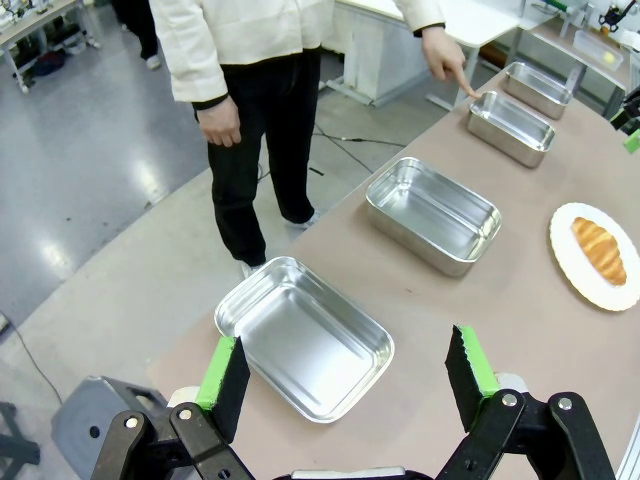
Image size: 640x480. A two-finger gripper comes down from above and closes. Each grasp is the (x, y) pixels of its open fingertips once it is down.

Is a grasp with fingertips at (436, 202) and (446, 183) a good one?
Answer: Yes

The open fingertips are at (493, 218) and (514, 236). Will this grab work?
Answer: No

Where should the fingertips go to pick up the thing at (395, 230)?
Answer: [[471, 237], [499, 252]]

